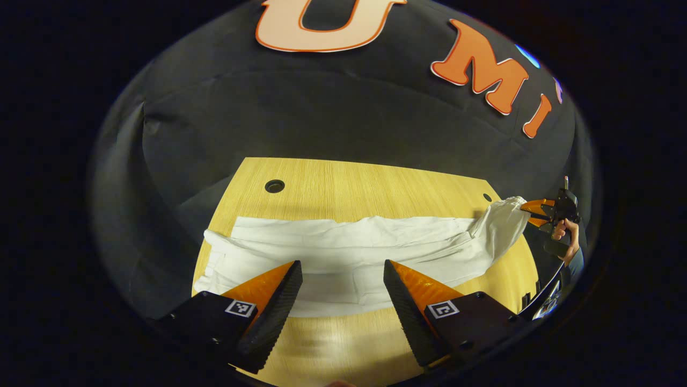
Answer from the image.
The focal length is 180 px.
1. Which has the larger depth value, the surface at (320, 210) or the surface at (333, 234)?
the surface at (320, 210)
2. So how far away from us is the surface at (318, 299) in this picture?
0.254m
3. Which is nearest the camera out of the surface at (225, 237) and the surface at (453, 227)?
the surface at (225, 237)
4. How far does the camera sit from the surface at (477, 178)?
0.657m
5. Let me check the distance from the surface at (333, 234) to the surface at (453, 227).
0.354m
